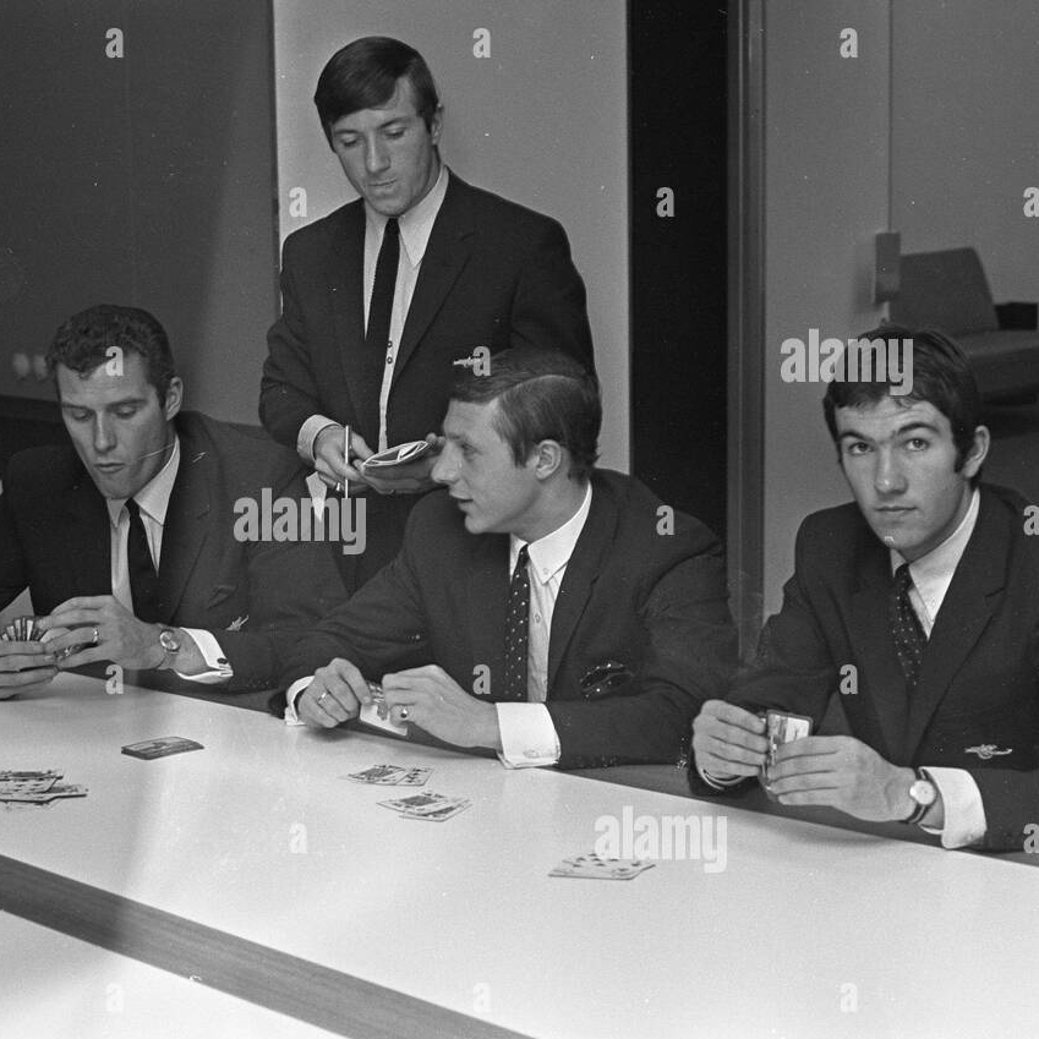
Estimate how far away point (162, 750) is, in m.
3.00
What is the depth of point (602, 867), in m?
2.40
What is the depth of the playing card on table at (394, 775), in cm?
282.4
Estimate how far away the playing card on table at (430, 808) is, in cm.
266.6
